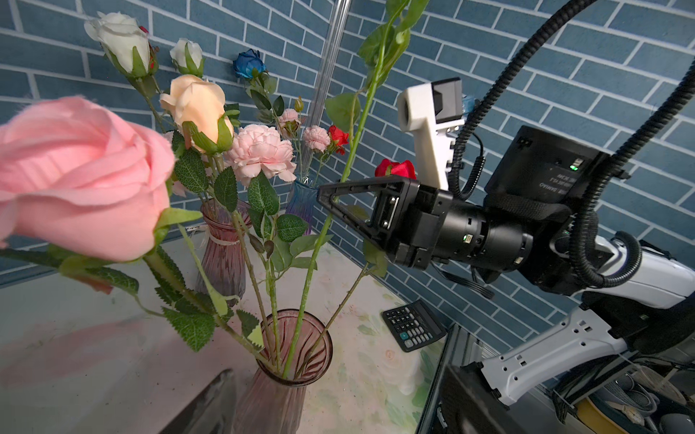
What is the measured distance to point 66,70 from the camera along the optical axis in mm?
380

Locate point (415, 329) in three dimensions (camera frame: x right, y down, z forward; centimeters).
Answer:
(21.4, 24.1, 67.8)

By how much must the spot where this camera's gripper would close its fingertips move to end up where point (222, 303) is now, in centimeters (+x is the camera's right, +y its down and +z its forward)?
(-7.1, -1.2, 5.8)

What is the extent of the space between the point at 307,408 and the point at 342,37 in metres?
0.93

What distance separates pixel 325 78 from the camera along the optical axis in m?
0.80

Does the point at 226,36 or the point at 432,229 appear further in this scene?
the point at 226,36

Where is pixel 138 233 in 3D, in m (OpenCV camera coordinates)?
(-0.079, -0.002, 0.096)

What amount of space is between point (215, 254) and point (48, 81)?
0.34 meters

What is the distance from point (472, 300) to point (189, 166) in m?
0.79

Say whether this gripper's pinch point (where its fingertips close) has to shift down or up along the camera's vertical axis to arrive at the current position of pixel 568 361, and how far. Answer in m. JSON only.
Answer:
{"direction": "down", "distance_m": 0.127}

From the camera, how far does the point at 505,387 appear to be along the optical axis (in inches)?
15.97

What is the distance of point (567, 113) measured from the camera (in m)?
0.52

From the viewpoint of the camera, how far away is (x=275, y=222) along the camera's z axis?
26.0 centimetres

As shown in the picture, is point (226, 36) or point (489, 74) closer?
point (226, 36)

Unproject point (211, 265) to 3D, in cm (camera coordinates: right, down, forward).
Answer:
(-25.0, 5.2, 48.0)

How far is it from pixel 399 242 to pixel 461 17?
0.67 m

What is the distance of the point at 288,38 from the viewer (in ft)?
2.13

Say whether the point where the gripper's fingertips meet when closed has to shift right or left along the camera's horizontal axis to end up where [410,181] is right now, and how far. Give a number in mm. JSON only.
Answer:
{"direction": "right", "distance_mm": 60}

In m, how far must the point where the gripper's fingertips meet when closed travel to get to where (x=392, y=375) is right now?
0.55

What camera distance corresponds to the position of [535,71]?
1.747 feet

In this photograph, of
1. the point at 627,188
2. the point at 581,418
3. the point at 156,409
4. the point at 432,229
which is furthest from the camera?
the point at 581,418

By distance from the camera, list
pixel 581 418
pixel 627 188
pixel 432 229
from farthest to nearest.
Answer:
pixel 581 418 > pixel 627 188 > pixel 432 229

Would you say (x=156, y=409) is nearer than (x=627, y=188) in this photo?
Yes

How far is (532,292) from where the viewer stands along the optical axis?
648 mm

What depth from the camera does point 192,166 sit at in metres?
0.23

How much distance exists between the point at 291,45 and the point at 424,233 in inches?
28.01

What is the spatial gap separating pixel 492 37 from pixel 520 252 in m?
0.59
